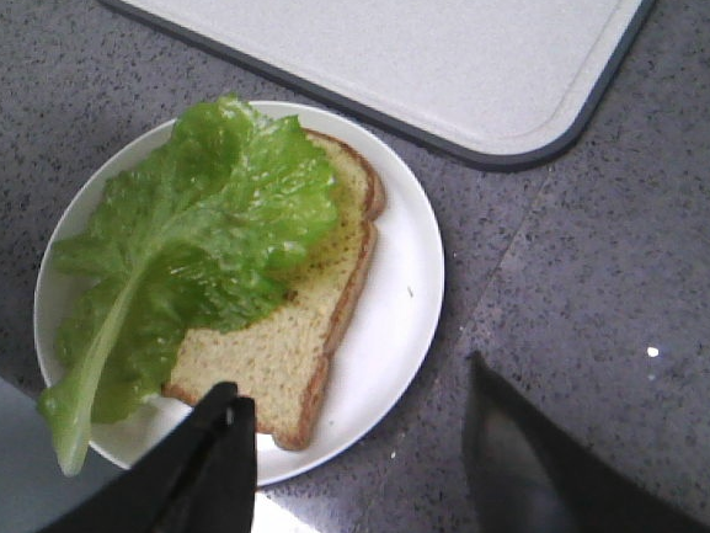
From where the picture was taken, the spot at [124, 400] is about 10 inches away.
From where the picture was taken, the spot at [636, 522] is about 3 inches away.
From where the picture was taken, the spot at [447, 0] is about 13 inches away.
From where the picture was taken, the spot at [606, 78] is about 12 inches away.
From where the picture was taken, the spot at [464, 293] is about 11 inches away.
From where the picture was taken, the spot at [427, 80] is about 12 inches away.
